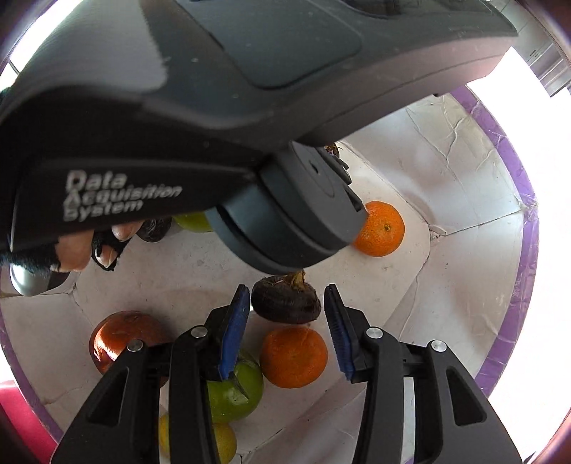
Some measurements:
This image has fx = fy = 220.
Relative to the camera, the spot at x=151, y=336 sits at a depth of 11.1 cm.
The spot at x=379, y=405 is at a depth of 4.4 cm.
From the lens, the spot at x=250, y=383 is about 10.3 cm away.
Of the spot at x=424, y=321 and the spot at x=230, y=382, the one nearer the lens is the spot at x=230, y=382.
